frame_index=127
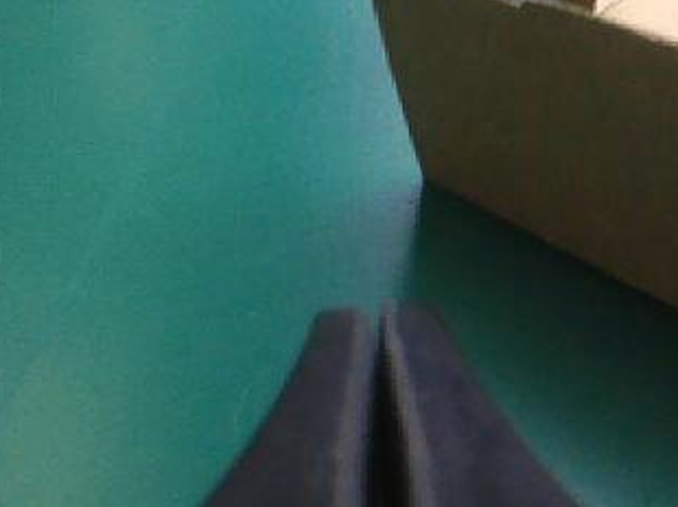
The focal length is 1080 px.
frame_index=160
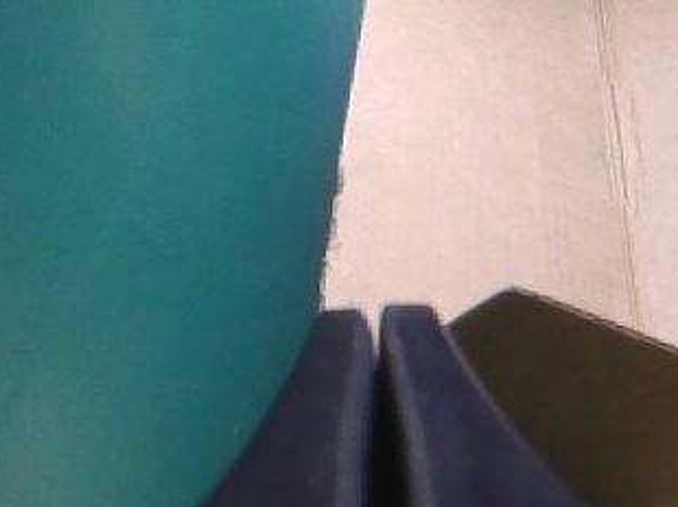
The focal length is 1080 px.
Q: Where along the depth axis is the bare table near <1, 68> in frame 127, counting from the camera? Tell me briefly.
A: I'd estimate 44.6 centimeters.
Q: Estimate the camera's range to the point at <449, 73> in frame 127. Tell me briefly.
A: Approximately 31.7 centimeters.
